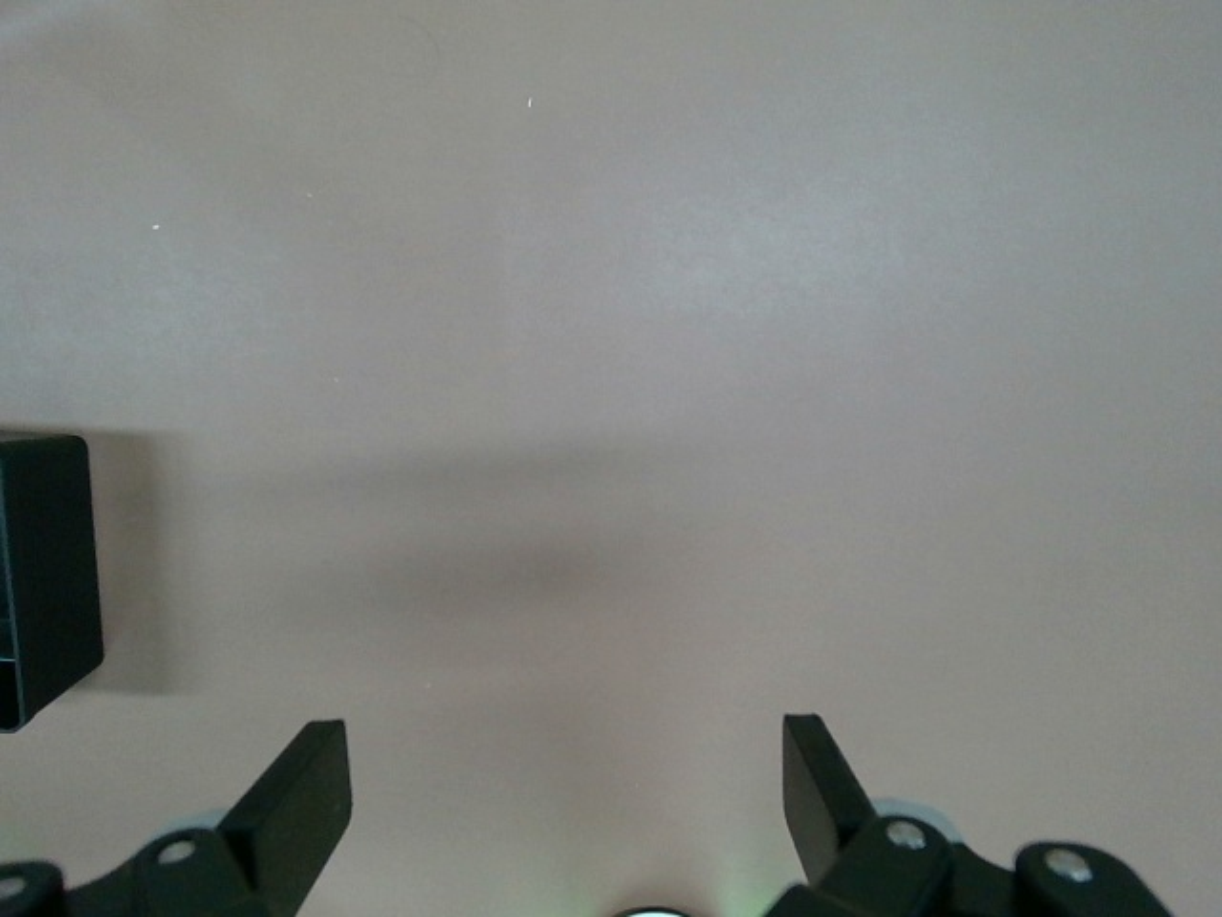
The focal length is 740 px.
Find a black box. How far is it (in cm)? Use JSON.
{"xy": [48, 554], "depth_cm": 60.3}
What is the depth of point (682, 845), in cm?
70.1
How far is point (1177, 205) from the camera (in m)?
0.579
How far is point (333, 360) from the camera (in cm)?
63.6
